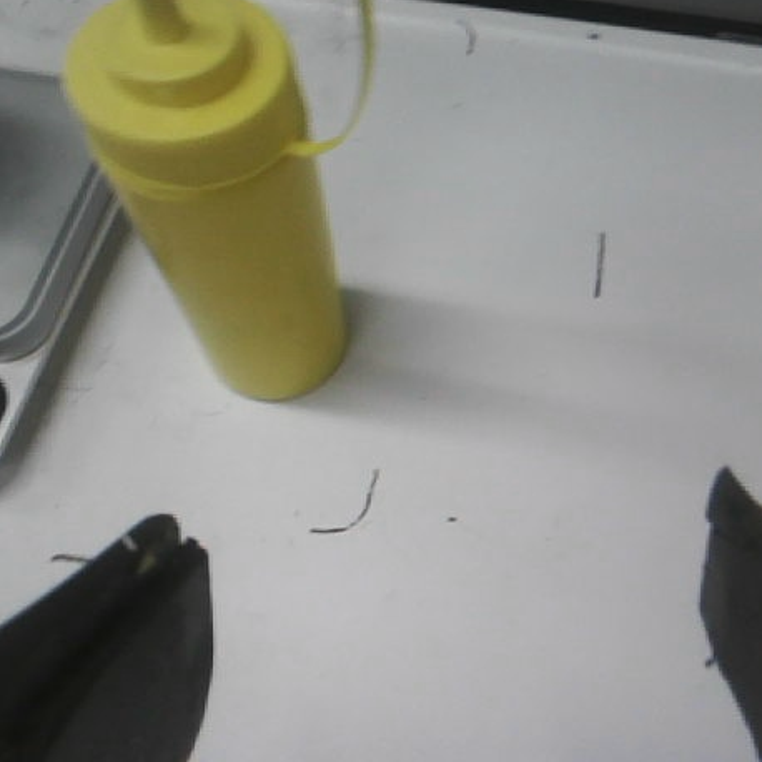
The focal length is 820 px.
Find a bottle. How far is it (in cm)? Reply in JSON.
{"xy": [182, 87], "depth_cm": 20.9}
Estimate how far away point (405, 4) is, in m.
0.472
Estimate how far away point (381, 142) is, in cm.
42.2
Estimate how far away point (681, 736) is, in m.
0.293
